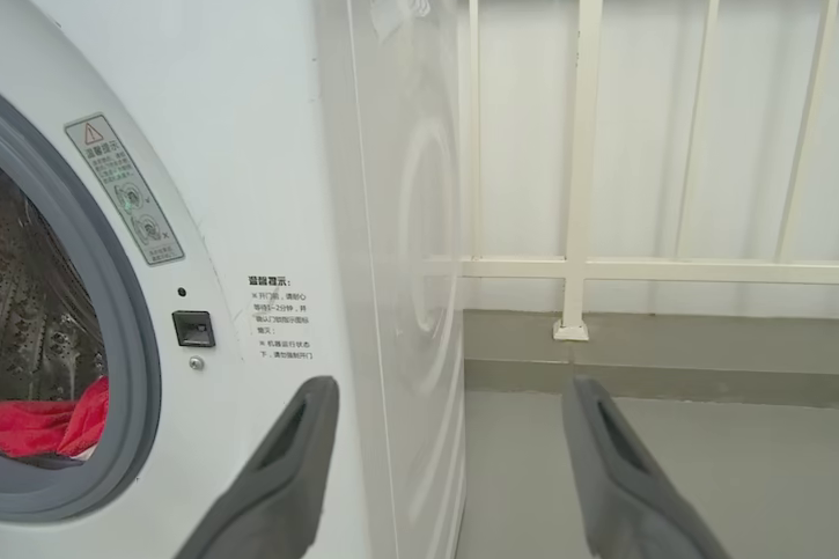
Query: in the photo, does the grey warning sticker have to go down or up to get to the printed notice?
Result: down
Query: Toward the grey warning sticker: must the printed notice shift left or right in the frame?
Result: left
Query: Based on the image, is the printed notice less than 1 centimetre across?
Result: no
